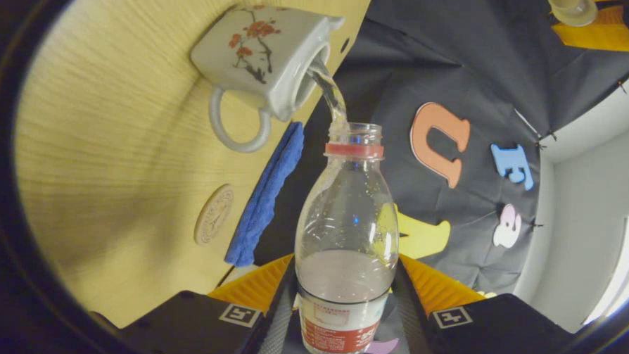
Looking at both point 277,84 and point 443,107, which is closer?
point 277,84

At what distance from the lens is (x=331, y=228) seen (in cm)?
10.7

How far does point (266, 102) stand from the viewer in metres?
0.101

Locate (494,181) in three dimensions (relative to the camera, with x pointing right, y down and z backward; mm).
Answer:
(861, 47, -838)

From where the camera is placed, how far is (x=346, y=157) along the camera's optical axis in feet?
0.362

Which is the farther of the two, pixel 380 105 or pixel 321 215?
pixel 380 105

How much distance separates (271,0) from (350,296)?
0.771ft

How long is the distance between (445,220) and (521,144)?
899 mm

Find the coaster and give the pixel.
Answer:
(214, 213)

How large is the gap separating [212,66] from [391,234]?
0.445 ft

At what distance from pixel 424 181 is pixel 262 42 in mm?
813

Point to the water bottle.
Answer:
[347,236]

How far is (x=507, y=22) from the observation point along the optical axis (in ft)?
1.496

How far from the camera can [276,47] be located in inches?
3.58

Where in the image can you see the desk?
[129, 81]

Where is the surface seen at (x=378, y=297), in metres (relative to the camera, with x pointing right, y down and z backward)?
(0.032, 0.076, -0.104)

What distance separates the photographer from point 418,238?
720 millimetres

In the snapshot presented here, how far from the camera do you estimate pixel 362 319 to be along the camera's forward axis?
0.104m

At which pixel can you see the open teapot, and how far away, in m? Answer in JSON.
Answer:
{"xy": [262, 57], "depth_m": 0.091}

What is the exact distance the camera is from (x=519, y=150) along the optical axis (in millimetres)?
927

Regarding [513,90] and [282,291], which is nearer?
[282,291]
